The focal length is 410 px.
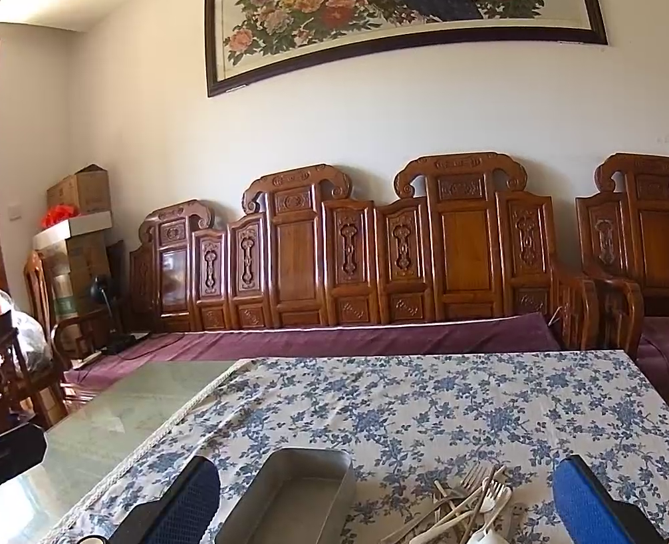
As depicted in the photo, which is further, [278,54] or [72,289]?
[72,289]

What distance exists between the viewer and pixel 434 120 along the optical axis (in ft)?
5.142

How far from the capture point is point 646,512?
322 millimetres

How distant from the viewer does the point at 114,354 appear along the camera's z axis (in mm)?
1730

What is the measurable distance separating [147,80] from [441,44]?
1.583m

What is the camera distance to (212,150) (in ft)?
6.318

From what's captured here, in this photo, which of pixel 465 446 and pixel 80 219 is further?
pixel 80 219

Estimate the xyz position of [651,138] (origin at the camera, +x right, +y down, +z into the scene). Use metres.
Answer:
(1.245, -0.627, 1.249)

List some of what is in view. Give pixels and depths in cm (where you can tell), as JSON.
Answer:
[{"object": "glass-topped table", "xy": [124, 405]}, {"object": "empty grey metal tin", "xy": [288, 519], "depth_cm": 45.6}, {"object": "blue-flowered tablecloth", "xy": [423, 398], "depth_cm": 73.0}]

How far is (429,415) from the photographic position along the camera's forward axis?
0.666 metres

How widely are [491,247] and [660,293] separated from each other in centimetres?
71.7

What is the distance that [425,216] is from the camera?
158.1 cm

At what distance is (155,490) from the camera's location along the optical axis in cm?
54.5

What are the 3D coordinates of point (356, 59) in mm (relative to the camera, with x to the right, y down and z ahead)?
(67, -936, 1625)

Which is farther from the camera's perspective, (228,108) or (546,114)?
(228,108)

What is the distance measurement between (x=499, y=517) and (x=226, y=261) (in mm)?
1700

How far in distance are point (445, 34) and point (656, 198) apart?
1.072m

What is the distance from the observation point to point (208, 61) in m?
1.836
